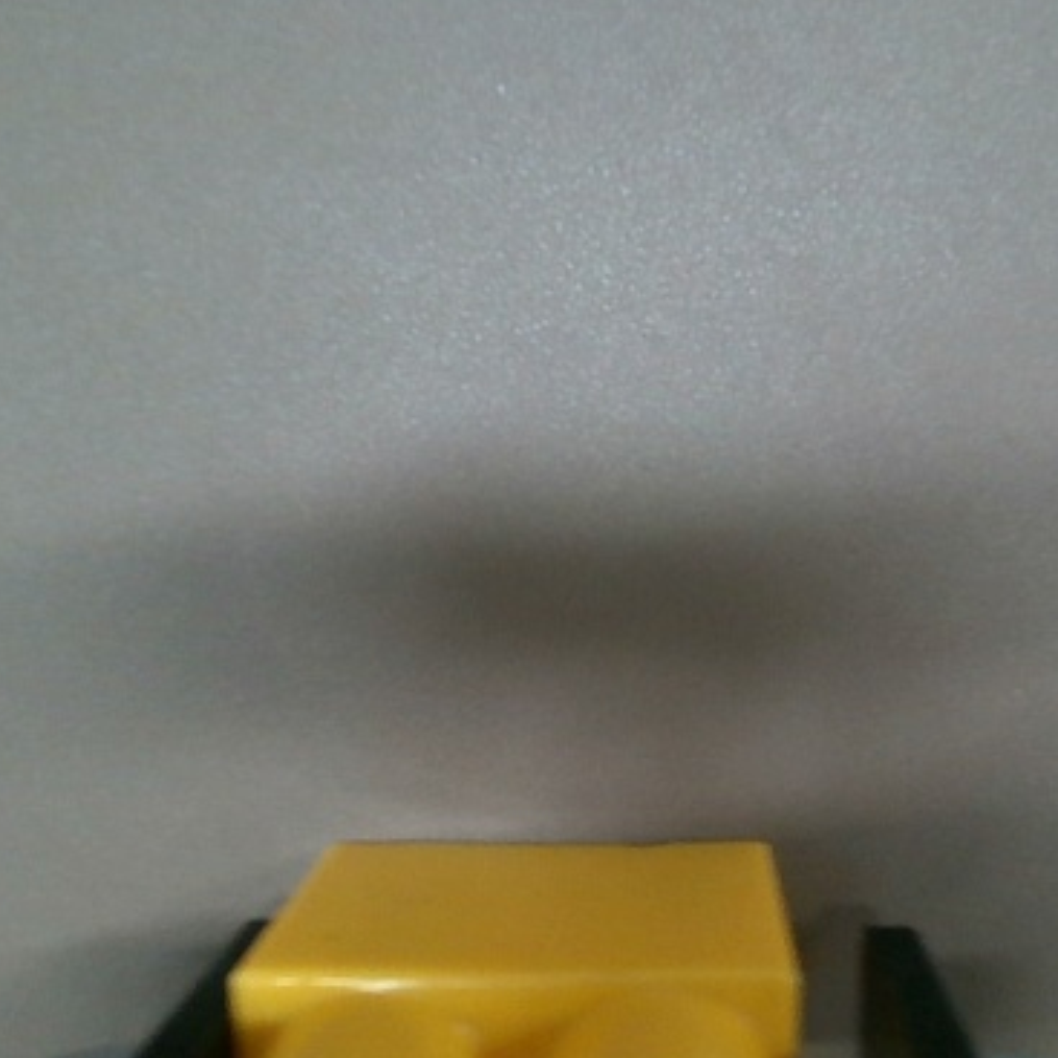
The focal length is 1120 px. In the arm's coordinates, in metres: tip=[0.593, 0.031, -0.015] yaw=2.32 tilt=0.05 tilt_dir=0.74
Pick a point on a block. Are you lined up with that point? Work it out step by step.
Block: pixel (517, 1030)
Spot straight below the gripper: (584, 962)
Gap right in the image ~ -0.003 m
Gap up in the image ~ 0.017 m, ignoring height (the point only appears below the landing spot because of the viewpoint)
Image right, in the arm's axes = (cos(yaw), sin(yaw)) = (cos(2.32), sin(2.32)) = (-0.681, 0.732)
Image up, in the arm's axes = (-sin(yaw), cos(yaw)) = (-0.732, -0.681)
Move = gap right * image right + gap up * image up = -0.003 * (-0.681, 0.732) + 0.017 * (-0.732, -0.681) = (-0.010, -0.014) m
Goal = tip + move = (0.593, 0.031) + (-0.010, -0.014) = (0.583, 0.017) m
Length of the move = sqrt((-0.010)**2 + (-0.014)**2) = 0.017 m
Lined up (within 0.02 m)? 0.017 < 0.02, so yes
